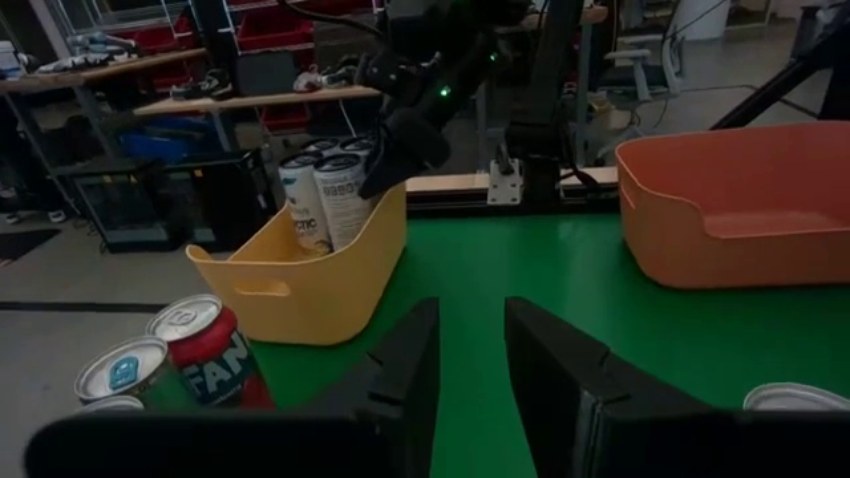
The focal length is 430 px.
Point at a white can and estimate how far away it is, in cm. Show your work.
Pixel: (296, 166)
Opposite edges: (288, 207), (321, 203)
Size in the image = √((321 - 288)² + (207 - 203)²) = 33 px
Physical size ≈ 4.2 cm
Depth = focal length · physical size / size in the image = 430 · 4.2 / 33 = 54.7 cm
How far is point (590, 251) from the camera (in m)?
0.557
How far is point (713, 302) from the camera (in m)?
0.448
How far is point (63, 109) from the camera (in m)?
3.241
